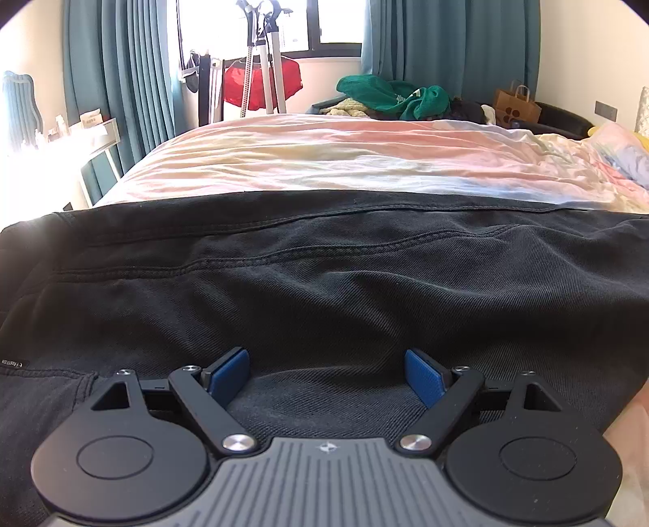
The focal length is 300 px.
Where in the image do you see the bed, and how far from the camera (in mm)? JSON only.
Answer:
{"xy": [325, 162], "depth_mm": 447}

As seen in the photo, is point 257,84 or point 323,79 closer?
point 257,84

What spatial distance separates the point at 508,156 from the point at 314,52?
1.666m

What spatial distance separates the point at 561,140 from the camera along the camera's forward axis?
28.53 inches

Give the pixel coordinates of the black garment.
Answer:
(325, 276)

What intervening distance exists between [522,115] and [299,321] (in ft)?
6.839

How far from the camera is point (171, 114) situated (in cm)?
146.3

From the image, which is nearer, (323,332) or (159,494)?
(159,494)

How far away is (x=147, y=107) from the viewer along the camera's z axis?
141.0 centimetres

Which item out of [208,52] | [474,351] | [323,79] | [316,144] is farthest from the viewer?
[323,79]

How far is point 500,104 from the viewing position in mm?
1480

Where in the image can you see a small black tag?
(15, 363)

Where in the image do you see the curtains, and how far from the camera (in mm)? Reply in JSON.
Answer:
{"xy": [446, 41], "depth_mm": 1370}

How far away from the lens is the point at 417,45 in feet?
4.574

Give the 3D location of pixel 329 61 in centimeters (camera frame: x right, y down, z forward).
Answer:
(0.1, -142.5, 156.3)

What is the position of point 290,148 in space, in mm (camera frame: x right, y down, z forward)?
(-66, -232, 479)

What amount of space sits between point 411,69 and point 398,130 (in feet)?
4.665

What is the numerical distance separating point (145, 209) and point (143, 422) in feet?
0.661

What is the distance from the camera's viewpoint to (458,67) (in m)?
1.470

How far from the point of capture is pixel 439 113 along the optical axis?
1300mm

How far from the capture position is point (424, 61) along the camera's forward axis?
4.814ft
